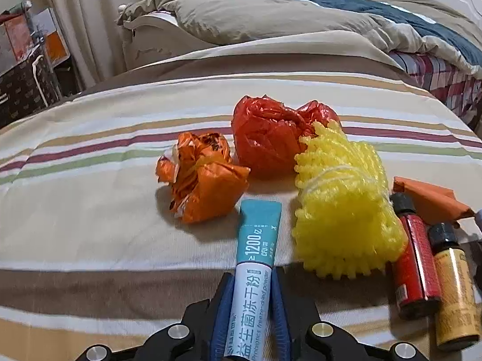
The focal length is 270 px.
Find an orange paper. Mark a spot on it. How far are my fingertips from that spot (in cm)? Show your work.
Where the fingertips would meet: pixel (249, 283), depth ≈ 13.1 cm
Orange paper: pixel (207, 184), depth ≈ 13.3 cm
Forward = object depth - fingertip depth = 13.3 - 13.1 = 0.2 cm
Right of the fingertips ≈ -2.1 cm
Down from the fingertips ≈ -4.9 cm
Straight-line distance = sqrt(forward^2 + right^2 + down^2) = sqrt(0.2^2 + (-2.1)^2 + (-4.9)^2) = 5.3 cm
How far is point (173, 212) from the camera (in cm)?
15.4
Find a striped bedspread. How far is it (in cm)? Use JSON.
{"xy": [45, 246], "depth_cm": 14.1}
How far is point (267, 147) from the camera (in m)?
0.157
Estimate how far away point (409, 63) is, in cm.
48.1
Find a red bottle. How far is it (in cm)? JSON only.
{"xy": [414, 271], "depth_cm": 10.9}
